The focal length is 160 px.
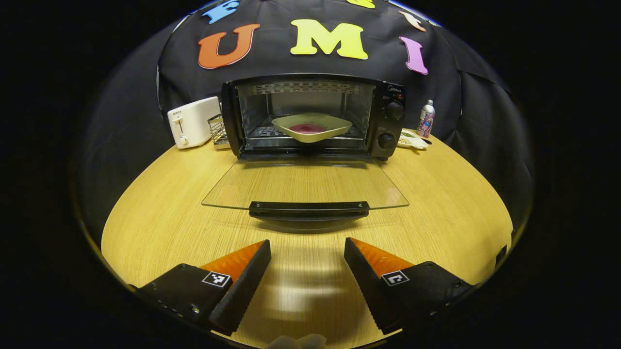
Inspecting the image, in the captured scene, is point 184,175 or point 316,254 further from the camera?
point 184,175

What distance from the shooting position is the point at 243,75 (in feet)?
1.449

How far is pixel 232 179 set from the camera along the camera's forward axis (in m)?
0.257

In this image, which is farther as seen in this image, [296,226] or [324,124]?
[324,124]

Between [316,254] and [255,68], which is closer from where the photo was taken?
[316,254]

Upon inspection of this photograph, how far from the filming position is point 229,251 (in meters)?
0.145

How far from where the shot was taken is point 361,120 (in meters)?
0.281

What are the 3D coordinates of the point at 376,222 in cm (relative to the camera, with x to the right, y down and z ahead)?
(8.8, 6.7, 18.3)

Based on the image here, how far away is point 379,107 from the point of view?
0.217 metres

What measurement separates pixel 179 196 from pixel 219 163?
125 millimetres

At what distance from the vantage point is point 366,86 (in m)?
0.206

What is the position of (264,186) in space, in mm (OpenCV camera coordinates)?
(-71, 18, 241)

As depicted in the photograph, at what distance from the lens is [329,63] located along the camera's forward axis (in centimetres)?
44.6

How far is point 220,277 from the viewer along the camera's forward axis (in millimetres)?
63

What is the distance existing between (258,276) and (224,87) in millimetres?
295

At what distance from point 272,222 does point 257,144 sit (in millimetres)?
187

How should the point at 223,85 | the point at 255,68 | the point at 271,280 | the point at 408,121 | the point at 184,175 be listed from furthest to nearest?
the point at 408,121 > the point at 255,68 > the point at 184,175 > the point at 223,85 > the point at 271,280

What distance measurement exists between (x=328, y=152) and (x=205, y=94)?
611 mm

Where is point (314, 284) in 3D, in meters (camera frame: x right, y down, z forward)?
(0.005, 0.122, 0.120)

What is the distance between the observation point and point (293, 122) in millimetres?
321

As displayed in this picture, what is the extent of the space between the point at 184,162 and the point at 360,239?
0.431 metres

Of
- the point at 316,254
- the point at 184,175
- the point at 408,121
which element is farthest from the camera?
the point at 408,121

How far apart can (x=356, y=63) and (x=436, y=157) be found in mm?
506
